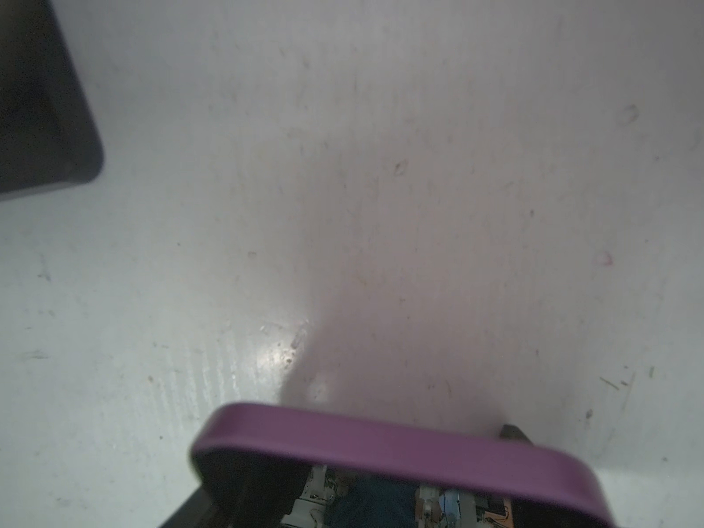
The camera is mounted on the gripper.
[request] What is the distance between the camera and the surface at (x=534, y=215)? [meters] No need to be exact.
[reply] 0.07 meters
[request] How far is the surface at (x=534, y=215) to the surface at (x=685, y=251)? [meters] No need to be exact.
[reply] 0.04 meters
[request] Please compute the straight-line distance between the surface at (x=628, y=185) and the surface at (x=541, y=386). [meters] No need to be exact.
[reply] 0.06 meters
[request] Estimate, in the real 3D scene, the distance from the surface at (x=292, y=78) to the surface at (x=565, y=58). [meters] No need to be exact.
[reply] 0.06 meters
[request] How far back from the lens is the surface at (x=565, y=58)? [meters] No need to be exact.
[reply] 0.07 meters
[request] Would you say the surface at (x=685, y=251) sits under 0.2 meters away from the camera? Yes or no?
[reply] Yes
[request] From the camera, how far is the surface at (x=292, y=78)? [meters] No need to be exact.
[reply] 0.08 meters
